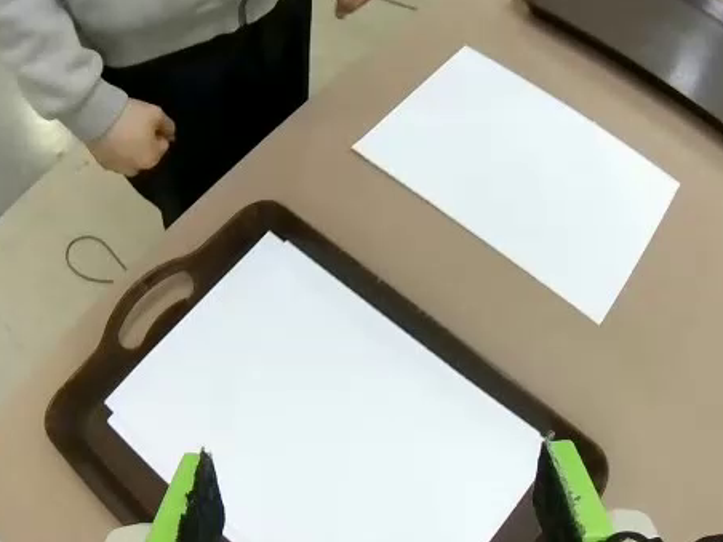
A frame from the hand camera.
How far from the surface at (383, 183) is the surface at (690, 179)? 35.0 centimeters
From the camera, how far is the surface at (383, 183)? 55.6 centimeters
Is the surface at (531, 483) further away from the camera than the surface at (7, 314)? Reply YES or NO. NO
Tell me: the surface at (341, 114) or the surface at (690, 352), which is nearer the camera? the surface at (690, 352)
